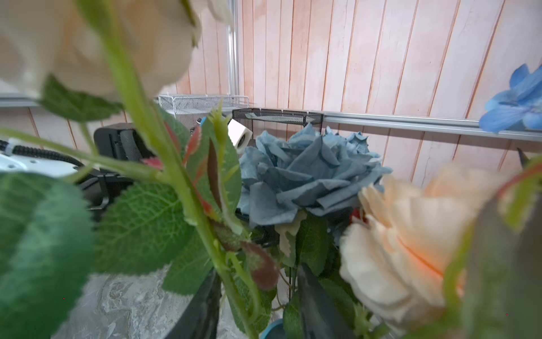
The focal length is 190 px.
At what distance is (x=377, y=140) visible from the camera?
0.561m

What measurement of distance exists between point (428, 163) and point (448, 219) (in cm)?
57.9

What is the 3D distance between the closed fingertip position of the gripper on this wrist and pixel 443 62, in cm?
61.9

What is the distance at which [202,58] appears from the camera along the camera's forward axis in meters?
0.775

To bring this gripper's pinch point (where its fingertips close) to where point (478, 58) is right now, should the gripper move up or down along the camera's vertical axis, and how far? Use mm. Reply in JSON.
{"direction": "up", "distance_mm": 266}

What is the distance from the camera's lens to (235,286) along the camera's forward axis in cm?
9.1

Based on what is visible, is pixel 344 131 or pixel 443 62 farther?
pixel 344 131

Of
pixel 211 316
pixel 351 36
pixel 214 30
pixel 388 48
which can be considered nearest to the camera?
pixel 211 316

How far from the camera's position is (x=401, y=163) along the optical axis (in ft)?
1.746

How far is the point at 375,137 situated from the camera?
1.850ft

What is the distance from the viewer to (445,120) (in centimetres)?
41.8

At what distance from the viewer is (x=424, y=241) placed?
0.065 metres

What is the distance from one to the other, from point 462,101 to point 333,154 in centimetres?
53.9

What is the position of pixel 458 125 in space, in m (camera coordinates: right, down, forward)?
(0.438, -0.083, 0.410)

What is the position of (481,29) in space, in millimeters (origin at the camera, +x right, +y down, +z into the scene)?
(465, -265, 393)

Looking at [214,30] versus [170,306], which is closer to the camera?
[170,306]

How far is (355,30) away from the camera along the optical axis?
1.777ft

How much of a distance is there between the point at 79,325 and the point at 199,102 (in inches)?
26.09

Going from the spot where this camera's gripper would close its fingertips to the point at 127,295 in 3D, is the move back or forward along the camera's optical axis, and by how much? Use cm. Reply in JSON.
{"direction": "forward", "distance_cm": 36.7}

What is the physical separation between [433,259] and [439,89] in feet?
1.895

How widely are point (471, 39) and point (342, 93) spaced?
10.74 inches

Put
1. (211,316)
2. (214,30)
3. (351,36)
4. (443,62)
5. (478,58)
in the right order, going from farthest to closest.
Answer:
(214,30), (351,36), (443,62), (478,58), (211,316)

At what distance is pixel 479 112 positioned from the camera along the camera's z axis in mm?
416

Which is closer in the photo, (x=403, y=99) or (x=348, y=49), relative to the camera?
(x=403, y=99)

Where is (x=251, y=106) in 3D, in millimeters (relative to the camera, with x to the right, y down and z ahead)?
(-27, -256, 872)

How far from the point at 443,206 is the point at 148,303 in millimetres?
575

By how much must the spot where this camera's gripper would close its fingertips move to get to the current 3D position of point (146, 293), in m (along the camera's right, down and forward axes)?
(-0.273, 0.243, 0.371)
